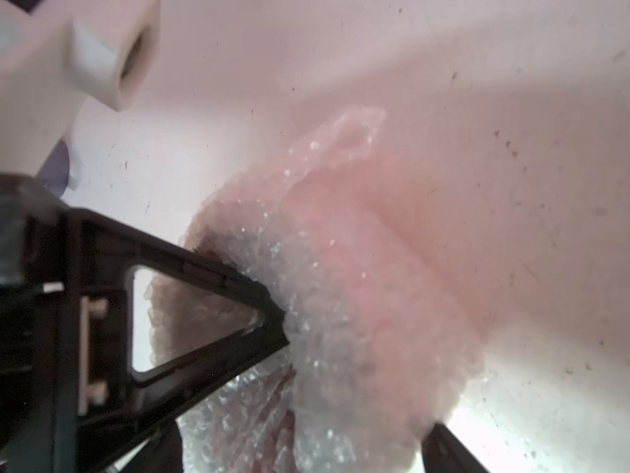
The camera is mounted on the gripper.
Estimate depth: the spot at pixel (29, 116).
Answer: 3.7 in from the camera.
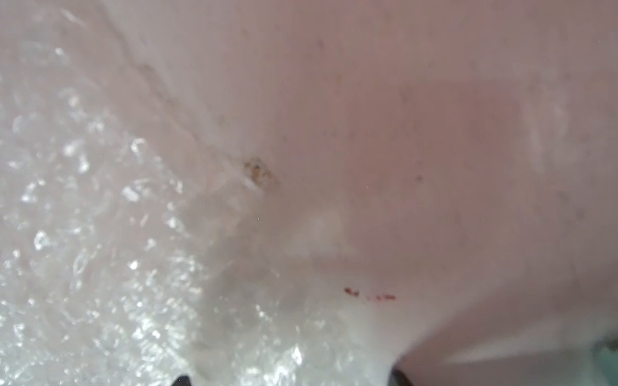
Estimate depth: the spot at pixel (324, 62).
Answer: 2.4 in from the camera.
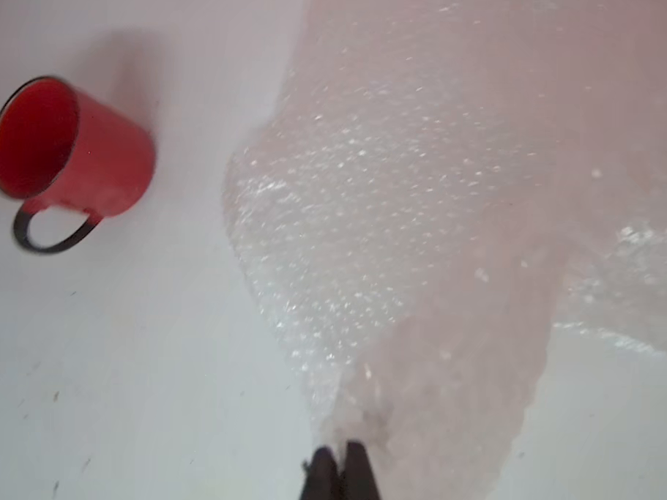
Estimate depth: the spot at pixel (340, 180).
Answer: 14.0 in from the camera.
